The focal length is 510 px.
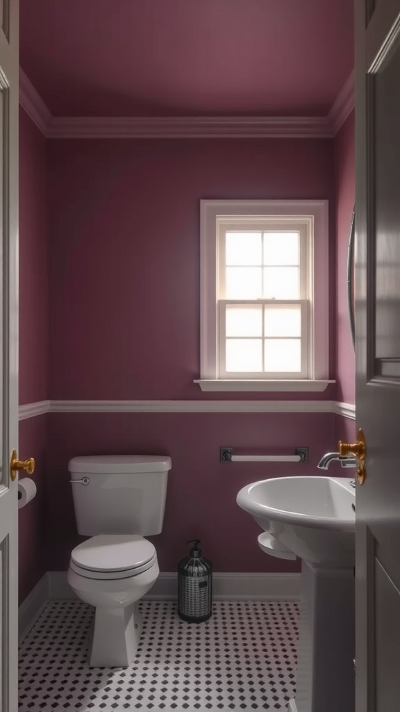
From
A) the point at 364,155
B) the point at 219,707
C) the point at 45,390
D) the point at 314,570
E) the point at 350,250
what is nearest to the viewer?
the point at 364,155

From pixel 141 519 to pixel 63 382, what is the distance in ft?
2.75

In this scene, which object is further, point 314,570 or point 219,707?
point 219,707

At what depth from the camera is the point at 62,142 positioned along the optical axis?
2.79 m

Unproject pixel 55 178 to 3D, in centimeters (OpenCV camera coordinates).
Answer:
(-79, -97, 280)

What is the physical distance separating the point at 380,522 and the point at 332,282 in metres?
2.01

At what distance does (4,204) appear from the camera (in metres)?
1.16

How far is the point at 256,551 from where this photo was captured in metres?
2.79

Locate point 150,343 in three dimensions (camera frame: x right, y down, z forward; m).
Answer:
(-0.27, -0.07, 2.79)

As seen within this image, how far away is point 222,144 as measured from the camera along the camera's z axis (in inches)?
110

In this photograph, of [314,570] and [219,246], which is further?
[219,246]

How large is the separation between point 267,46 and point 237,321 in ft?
4.29

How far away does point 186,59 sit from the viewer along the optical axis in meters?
2.22

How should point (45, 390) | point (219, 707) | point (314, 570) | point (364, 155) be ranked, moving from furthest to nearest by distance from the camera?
point (45, 390), point (219, 707), point (314, 570), point (364, 155)

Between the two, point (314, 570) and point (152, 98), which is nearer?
point (314, 570)

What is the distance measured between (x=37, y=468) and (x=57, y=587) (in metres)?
0.70

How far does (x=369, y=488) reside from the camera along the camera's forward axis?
1015mm

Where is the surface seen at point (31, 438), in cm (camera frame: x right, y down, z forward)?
(-84, 41, 254)

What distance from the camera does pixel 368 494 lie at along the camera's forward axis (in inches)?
40.2

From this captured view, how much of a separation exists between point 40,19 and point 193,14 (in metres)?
0.59

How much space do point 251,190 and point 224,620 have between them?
7.35 ft

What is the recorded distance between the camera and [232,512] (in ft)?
9.13

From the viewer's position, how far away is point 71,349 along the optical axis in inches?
110
